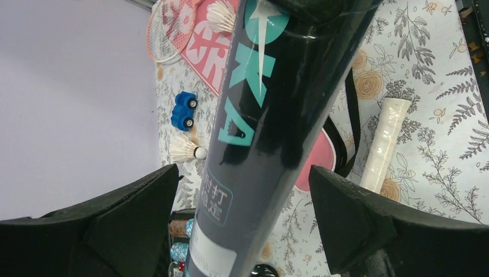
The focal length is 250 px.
Operator: How far must the end effector move forward until its tips are level with the shuttlecock @ (185, 150)? (Unit: inches) Roughly is fine. Tell me briefly.
Robot: 11 inches along the approach axis.
Operator: How far must the end effector move forward until its tips are level with the black strap @ (345, 169)? (Unit: inches) Roughly is fine. Tell me briefly.
Robot: 4 inches along the approach axis.
Operator: Lateral shift needed to align the end effector with the black strap @ (345, 169)? (Unit: inches) Roughly is fine. Tell me briefly.
Robot: Just about 6 inches to the right.
Operator: Verify: TCP axis passes within 0.86 inches of the black tube @ (270, 119). Return a boolean.
Robot: False
Operator: If I'm looking through this camera, how far away is the black tube @ (270, 119)? (Unit: inches) Roughly is fine. Tell me briefly.
Robot: Roughly 5 inches.
Operator: Side of the shuttlecock @ (185, 150) with respect to the end effector: left or right? Tell me briefly.
Robot: It's left for the shuttlecock @ (185, 150).
